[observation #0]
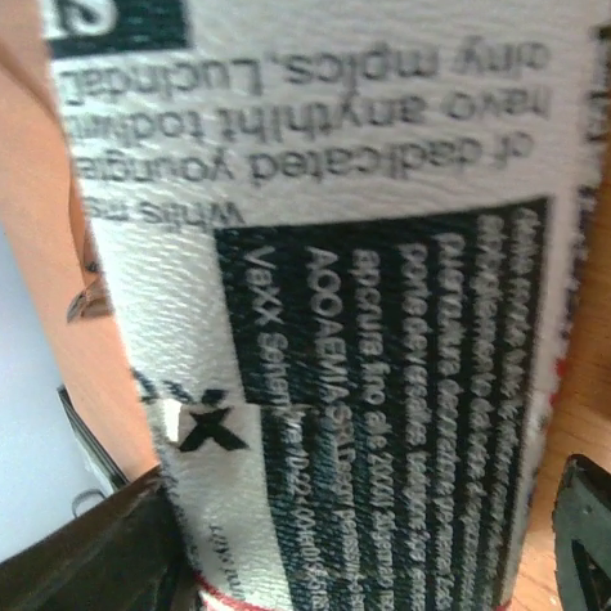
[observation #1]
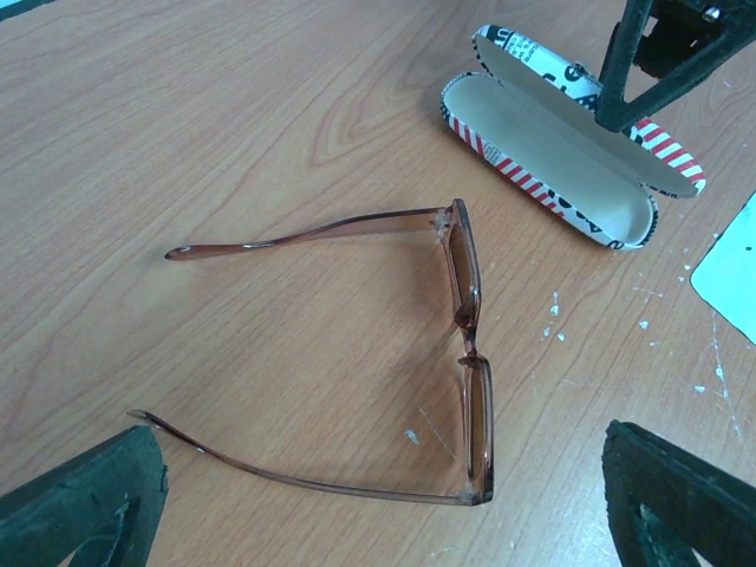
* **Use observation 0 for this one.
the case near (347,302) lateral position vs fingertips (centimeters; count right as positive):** -0.4
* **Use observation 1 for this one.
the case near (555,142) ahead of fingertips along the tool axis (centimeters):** 24.1
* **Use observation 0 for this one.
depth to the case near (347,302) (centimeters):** 5.7
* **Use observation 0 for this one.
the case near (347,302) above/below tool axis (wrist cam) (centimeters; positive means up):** 4.7
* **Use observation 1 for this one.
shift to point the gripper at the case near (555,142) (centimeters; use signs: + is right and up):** 11.4, 3.0
